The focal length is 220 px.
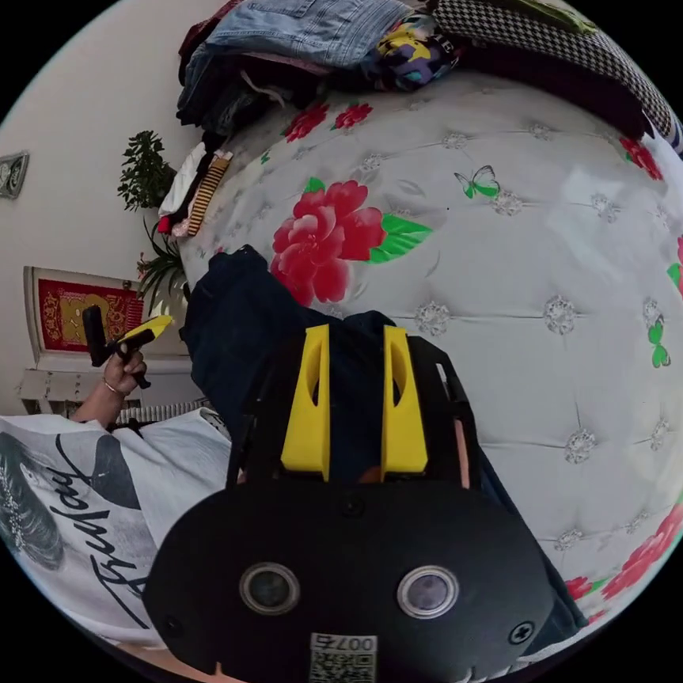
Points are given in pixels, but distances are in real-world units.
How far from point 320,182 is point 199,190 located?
65.4 cm

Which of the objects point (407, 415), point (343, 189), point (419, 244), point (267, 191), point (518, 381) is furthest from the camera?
point (267, 191)

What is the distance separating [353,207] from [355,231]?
0.044 m

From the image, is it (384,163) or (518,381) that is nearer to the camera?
(518,381)

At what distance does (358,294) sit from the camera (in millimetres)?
277

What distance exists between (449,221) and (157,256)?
1.940 metres

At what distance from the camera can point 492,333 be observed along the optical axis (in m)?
0.188

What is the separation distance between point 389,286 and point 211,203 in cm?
82.9

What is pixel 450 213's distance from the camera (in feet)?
0.701

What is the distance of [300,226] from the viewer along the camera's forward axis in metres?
0.354

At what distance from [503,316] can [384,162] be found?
0.906 ft

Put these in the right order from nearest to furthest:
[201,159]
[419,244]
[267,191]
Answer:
[419,244], [267,191], [201,159]

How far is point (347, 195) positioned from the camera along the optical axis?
0.300 metres

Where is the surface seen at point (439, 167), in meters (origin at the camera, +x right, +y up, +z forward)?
(0.129, 0.226, 0.220)

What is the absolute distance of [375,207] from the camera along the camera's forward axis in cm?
27.1

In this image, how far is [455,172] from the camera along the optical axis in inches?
8.21

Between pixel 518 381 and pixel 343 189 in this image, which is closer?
pixel 518 381

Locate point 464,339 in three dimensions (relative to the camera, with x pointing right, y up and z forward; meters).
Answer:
(0.123, 0.001, 0.203)

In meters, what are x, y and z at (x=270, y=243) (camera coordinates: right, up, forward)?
(-0.141, 0.192, 0.400)

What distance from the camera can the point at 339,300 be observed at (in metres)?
0.293

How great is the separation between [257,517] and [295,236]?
39.3 cm

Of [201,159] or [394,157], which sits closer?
[394,157]

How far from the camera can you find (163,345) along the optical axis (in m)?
2.150
